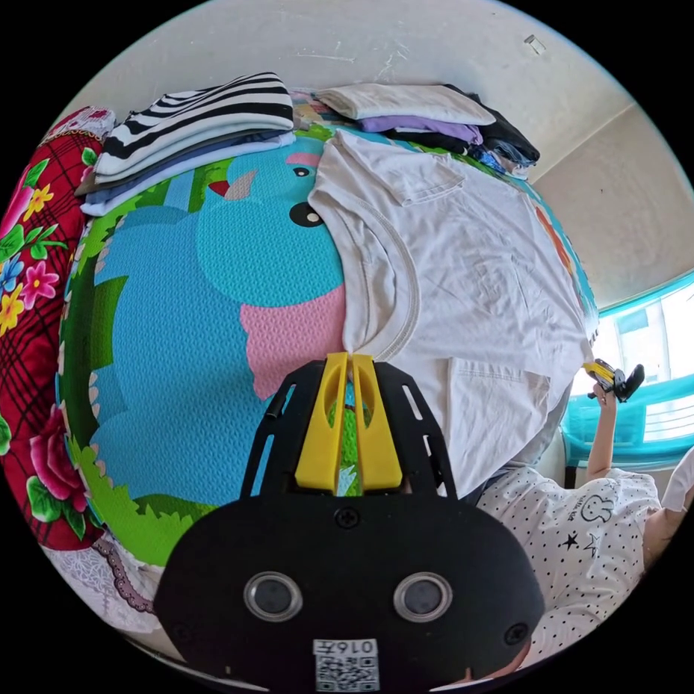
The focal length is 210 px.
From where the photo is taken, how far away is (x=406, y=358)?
9.13 inches

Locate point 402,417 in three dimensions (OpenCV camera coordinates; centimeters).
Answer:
(2.2, 2.8, 8.1)

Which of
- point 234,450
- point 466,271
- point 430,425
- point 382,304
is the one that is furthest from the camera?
point 466,271

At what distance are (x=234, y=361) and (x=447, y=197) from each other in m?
0.480

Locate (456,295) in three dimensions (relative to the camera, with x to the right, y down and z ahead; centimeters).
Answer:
(15.8, -7.6, 27.5)

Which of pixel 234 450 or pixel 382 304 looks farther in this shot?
pixel 382 304

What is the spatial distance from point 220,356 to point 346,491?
0.643 ft

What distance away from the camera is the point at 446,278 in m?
0.279

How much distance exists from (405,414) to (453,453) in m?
0.213

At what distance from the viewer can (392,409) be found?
0.084 m

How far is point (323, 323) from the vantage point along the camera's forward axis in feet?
0.744

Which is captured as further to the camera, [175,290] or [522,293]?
[522,293]

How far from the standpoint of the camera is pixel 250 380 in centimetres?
19.6

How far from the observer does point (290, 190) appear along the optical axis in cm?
25.9

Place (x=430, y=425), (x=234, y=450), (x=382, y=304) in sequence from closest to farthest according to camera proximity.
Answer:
(x=430, y=425) → (x=234, y=450) → (x=382, y=304)

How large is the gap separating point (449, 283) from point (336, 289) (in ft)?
0.554

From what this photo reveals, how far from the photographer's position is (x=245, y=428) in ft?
0.609

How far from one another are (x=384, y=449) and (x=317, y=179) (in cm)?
36.3

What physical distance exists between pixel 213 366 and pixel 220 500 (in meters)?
0.142

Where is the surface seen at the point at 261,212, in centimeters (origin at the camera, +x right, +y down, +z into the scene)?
(-11.8, -18.3, 24.0)

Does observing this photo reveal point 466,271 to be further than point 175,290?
Yes

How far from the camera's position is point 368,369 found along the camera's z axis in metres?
0.109

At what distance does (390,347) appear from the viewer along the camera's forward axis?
0.746ft
